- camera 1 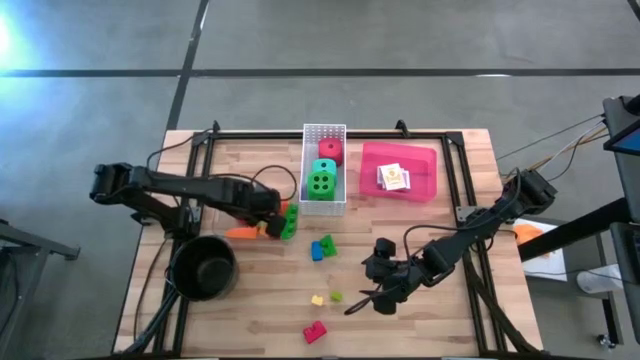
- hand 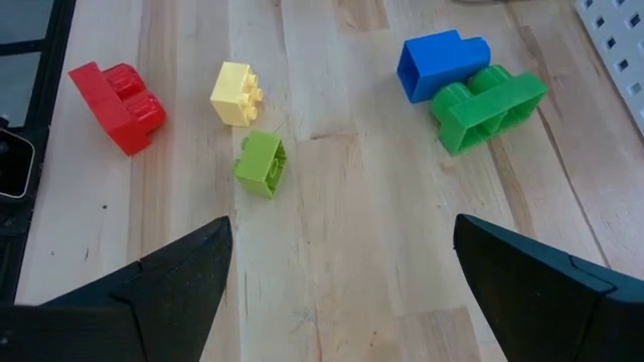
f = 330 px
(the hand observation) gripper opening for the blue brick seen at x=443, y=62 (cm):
3.6
